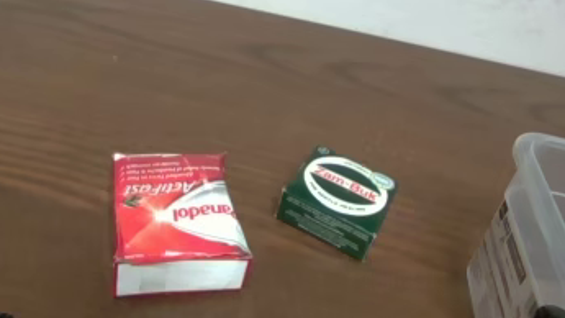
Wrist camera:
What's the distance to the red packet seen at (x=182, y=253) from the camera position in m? The camera is separated from the red packet seen at (x=182, y=253) by 0.267 meters.
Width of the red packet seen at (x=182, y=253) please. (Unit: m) The width across the red packet seen at (x=182, y=253) works out to 0.063 meters.
